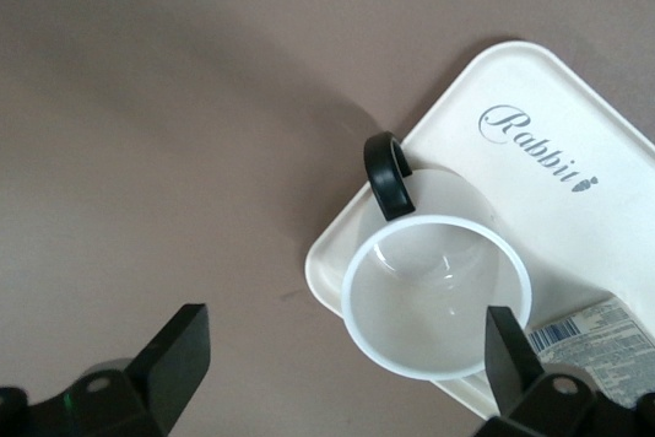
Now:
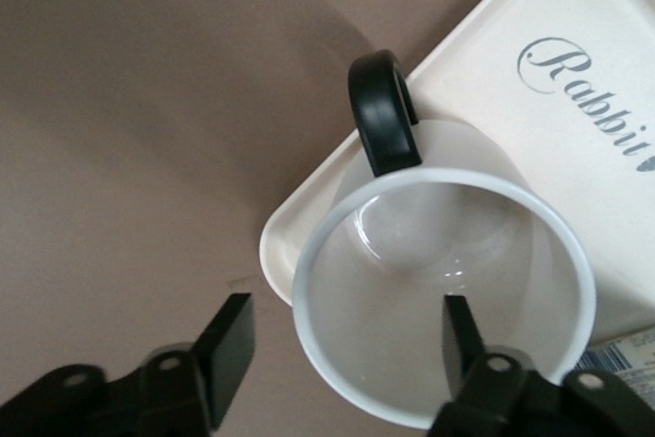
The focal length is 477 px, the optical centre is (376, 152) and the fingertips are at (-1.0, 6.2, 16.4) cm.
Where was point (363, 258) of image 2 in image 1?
[382, 271]
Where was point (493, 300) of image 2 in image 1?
[475, 292]
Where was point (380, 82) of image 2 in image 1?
[384, 159]
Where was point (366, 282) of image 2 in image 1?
[386, 288]
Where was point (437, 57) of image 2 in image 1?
[422, 126]
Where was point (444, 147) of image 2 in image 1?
[431, 196]
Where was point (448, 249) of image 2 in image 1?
[441, 258]
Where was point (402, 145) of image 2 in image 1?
[402, 200]
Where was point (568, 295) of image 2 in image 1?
[516, 292]
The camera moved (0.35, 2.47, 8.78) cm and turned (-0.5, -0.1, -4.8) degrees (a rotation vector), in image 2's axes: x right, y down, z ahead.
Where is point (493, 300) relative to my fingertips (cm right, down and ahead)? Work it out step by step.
Match in image 1: (475, 292)
Lens distortion: small
With the camera's turn undone = (475, 292) rotated by (0.5, 0.1, 4.8) degrees = (464, 295)
Shift in x = 464 - 493 = -29 px
Pixels from centre = 464 - 376 = 88 px
Depth = (focal length × move right - pixels from centre × move ahead) / shift = (477 × 0.35 - 88 × 8.78) / (-29) = (166.95 - 772.64) / (-29) = -605.69 / (-29) = 20.9 cm
Right of the camera = (x - centre x) × depth / focal length = (493 - 376) × 20.9 / 477 = 5.1 cm
Down from the camera = (y - centre y) × depth / focal length = (300 - 152) × 20.9 / 477 = 6.5 cm
Offset = (right, down, depth) - fingertips = (5.1, 6.5, 20.9) - (-1.0, 6.2, 16.4) = (6.1, 0.3, 4.5) cm
Between the fingers? no
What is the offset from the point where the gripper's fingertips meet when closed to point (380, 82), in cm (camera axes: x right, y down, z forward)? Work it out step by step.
Match in image 1: (384, 159)
Lens distortion: small
With the camera's turn undone = (384, 159) rotated by (0.5, 0.1, 4.8) degrees = (384, 156)
Shift in y = 156 - 82 = 74 px
Pixels from centre = 156 - 152 = 4 px
Depth = (focal length × move down - pixels from centre × move ahead) / shift = (477 × 2.47 - 4 × 8.78) / 74 = (1178.19 - 35.12) / 74 = 1143.07 / 74 = 15.4 cm
Right of the camera = (x - centre x) × depth / focal length = (380 - 376) × 15.4 / 477 = 0.1 cm
Down from the camera = (y - centre y) × depth / focal length = (82 - 152) × 15.4 / 477 = -2.3 cm
Offset = (right, down, depth) - fingertips = (0.1, -2.3, 15.4) - (-1.0, 6.2, 16.4) = (1.1, -8.5, -1.0) cm
Between the fingers? no
